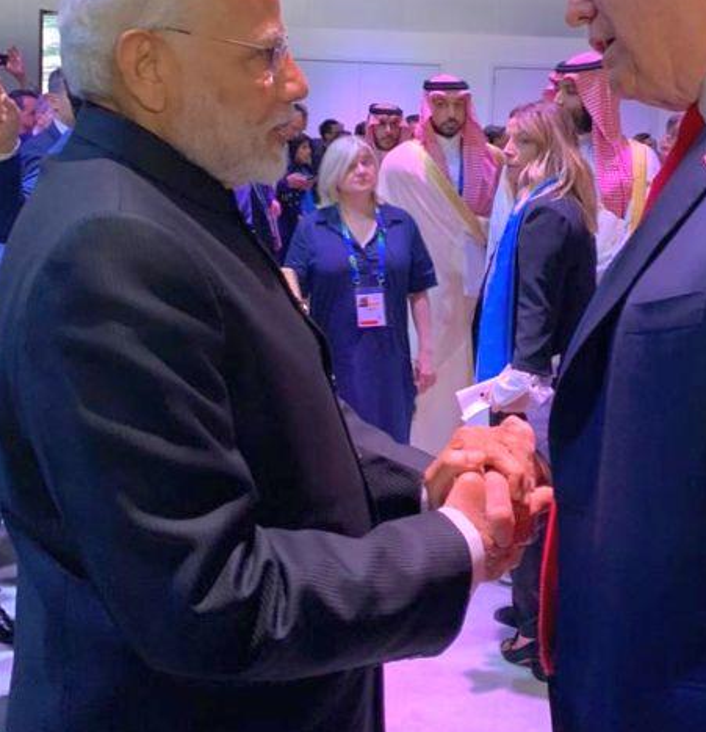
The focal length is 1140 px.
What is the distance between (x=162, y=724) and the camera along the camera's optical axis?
49.5 inches

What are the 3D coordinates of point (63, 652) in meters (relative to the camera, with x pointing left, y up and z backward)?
(0.32, -0.31, -1.28)

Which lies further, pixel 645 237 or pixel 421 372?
pixel 421 372

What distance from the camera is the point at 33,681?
1.33 metres

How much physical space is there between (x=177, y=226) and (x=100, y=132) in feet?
0.55

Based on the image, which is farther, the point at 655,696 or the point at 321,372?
the point at 321,372

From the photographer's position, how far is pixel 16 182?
3.85m

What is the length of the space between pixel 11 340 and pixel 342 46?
10022 mm

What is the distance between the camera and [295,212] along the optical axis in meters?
8.09

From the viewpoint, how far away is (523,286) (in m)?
3.79

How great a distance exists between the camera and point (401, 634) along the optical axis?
4.05ft

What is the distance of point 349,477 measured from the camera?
54.3 inches

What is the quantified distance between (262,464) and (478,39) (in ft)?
33.1

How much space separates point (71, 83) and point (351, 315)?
3153 millimetres

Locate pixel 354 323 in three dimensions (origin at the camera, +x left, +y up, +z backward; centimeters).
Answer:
(-1, 17, -449)

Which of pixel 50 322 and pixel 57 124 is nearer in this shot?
pixel 50 322

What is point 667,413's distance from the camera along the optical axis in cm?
100

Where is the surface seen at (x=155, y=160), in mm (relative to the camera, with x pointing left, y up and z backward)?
(221, 230, -1287)

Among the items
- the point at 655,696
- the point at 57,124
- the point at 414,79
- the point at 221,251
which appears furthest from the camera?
the point at 414,79

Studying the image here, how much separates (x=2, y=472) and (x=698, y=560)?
2.50ft

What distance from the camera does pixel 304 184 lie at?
315 inches

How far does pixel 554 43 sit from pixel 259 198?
743 cm

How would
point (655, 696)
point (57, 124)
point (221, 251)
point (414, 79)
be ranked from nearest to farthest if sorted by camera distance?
point (655, 696), point (221, 251), point (57, 124), point (414, 79)
